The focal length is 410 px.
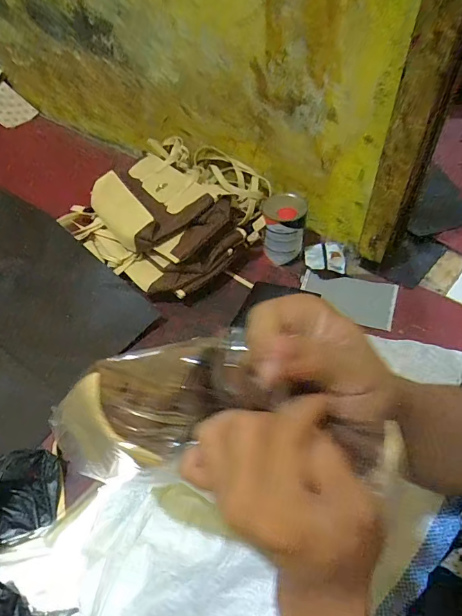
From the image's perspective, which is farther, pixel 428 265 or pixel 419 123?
pixel 428 265

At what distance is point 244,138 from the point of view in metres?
1.05

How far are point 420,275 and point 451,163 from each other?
0.27 metres

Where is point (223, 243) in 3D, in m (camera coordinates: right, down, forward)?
(-0.019, -0.150, 0.961)

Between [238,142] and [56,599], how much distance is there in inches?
39.93

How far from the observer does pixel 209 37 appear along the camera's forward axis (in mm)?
925

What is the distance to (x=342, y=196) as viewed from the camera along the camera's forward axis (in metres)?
0.94

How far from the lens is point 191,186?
98.9 centimetres

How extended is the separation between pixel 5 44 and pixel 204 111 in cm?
106.2

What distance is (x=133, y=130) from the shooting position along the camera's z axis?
1391 mm

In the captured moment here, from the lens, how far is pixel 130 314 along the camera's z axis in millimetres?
956

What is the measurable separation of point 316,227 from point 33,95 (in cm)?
139.4

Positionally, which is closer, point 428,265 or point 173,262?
point 173,262

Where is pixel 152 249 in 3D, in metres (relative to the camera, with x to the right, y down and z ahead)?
(-0.178, -0.133, 0.931)

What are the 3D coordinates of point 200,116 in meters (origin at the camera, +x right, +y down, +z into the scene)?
(-0.086, -0.531, 1.148)

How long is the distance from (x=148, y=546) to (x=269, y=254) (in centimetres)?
66.6

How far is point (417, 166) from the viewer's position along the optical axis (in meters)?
0.84

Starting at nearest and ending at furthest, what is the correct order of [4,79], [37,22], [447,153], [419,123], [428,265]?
1. [419,123]
2. [447,153]
3. [428,265]
4. [37,22]
5. [4,79]

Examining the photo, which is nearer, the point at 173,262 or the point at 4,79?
the point at 173,262

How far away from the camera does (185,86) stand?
110.6cm

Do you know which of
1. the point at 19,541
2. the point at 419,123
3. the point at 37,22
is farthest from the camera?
the point at 37,22

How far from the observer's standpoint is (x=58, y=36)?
1.34 m

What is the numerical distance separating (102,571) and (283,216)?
75.6 centimetres
